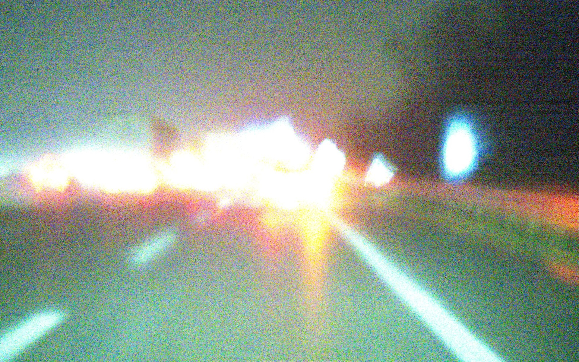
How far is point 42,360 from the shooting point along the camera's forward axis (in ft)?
26.5

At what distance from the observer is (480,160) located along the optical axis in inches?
1475

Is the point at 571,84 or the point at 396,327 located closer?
the point at 396,327

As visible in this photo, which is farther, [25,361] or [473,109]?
[473,109]

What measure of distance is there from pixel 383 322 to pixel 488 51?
2840 centimetres

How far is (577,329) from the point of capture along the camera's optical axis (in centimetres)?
972

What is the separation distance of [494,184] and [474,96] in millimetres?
3263

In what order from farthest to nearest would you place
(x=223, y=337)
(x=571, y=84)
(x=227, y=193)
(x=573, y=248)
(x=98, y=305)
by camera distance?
(x=227, y=193)
(x=571, y=84)
(x=573, y=248)
(x=98, y=305)
(x=223, y=337)

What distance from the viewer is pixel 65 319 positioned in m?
10.1

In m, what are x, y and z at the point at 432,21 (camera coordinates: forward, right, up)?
(37.40, 5.26, 5.60)

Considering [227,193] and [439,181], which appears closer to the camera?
[439,181]

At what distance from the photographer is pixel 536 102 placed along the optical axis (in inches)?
1453

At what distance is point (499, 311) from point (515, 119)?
27.2 meters

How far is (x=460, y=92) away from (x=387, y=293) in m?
26.1

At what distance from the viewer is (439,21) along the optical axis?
37.3 metres

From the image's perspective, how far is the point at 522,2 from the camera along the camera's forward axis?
3699cm

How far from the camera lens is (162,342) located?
8.84 metres

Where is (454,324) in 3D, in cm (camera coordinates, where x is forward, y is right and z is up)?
(994, 160, -141)

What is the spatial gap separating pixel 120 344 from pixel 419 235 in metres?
29.5

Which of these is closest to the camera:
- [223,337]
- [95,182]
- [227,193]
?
[223,337]

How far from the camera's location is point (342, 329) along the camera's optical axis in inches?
381

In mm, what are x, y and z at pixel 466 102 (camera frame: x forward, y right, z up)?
(37443, 6486, 2684)

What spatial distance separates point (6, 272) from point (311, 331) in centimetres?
644
